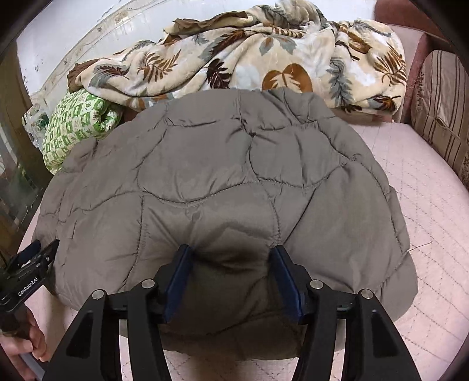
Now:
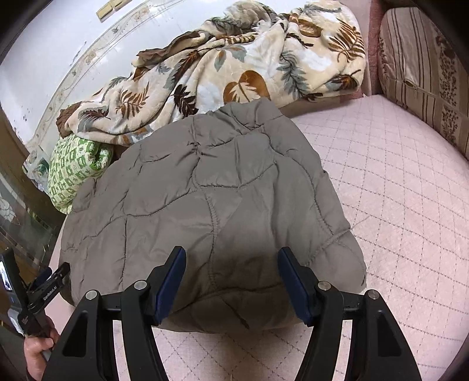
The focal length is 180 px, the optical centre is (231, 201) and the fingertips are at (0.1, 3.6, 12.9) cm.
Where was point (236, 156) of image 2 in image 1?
[298, 148]
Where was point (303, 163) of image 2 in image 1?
[373, 172]
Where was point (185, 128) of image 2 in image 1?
[229, 99]
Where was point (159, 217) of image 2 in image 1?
[201, 208]
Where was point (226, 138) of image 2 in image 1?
[277, 124]
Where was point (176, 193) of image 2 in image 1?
[227, 180]
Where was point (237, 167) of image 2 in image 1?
[301, 162]
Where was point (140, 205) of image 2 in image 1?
[168, 184]
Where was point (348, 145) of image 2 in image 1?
[385, 165]
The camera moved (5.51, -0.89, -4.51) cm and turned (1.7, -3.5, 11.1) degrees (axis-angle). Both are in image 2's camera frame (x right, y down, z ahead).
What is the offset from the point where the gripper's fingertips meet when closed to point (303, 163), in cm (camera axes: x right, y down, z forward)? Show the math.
In image 1: (373, 172)
Lens distortion: too large to triangulate
Depth by eye ≈ 15.7 cm
Right of the camera ≈ 6.8 cm
Down from the camera ≈ -3.6 cm
From the fingertips = (right, down, depth) - fingertips = (6.8, -3.6, 15.7) - (0.1, 3.6, 12.9) = (6.7, -7.2, 2.8) cm
Would closing now pinch that exact spot? no
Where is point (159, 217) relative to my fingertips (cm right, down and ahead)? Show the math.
In image 1: (201, 208)
Lens distortion: small
Without the rotation = (201, 208) rotated by (-1.7, 3.5, -11.1) degrees = (214, 218)
Parallax in x = 214 - 159 = 55 px
Pixels from centre = 214 - 231 = -17 px
Depth = (focal length · move right - pixels from centre · move ahead) / parallax = (180 · 5.51 - (-17) · (-4.51)) / 55 = (991.8 - 76.67) / 55 = 915.13 / 55 = 16.6 cm
Right of the camera ≈ -7.0 cm
Down from the camera ≈ 1.5 cm
From the fingertips = (right, down, depth) - fingertips = (-7.0, 1.5, 16.6) - (0.1, 3.6, 12.9) = (-7.1, -2.1, 3.7) cm
Would closing now pinch that exact spot? no
